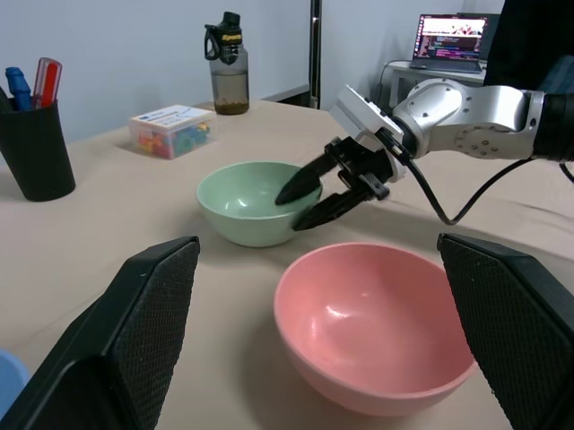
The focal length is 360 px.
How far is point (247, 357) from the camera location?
261 mm

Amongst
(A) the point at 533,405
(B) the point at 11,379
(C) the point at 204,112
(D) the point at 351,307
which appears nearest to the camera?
(A) the point at 533,405

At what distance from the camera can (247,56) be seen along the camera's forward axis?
2.564ft

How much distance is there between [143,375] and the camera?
0.065 m

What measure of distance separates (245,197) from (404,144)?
0.197 metres

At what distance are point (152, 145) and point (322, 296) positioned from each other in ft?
1.487

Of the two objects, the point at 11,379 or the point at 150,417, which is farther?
the point at 11,379

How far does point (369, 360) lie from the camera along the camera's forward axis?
10.06 inches

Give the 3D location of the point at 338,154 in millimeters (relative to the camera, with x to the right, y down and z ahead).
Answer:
(47, -61, 344)

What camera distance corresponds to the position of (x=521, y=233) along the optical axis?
15.53 inches

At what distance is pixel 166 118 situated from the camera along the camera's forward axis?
61.1 cm

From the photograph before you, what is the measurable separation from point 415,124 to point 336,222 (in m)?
0.140

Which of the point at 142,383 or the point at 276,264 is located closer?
the point at 142,383

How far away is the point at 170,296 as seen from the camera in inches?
3.10

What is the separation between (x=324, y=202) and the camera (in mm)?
350

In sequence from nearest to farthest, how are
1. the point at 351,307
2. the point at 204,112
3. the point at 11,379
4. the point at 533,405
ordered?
the point at 533,405 < the point at 11,379 < the point at 351,307 < the point at 204,112

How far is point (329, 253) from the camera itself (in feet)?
0.941

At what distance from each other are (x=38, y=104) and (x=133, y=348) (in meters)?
0.516

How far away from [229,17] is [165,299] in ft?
2.565

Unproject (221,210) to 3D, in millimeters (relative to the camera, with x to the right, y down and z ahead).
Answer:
(-79, -8, 412)

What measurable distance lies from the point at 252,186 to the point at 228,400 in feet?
0.836

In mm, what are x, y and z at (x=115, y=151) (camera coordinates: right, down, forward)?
(-307, -116, 622)

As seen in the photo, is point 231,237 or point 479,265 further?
point 231,237
